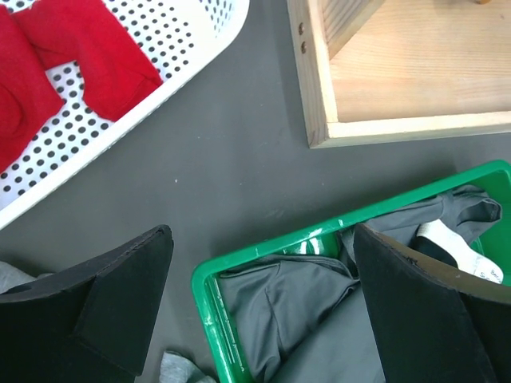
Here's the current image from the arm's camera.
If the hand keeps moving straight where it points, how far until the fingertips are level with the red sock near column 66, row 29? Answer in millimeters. 191 millimeters
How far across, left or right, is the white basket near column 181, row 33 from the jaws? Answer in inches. left 3.4 inches
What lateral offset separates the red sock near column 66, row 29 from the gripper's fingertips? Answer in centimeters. left 16.7 centimeters
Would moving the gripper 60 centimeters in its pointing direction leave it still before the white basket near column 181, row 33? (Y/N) N
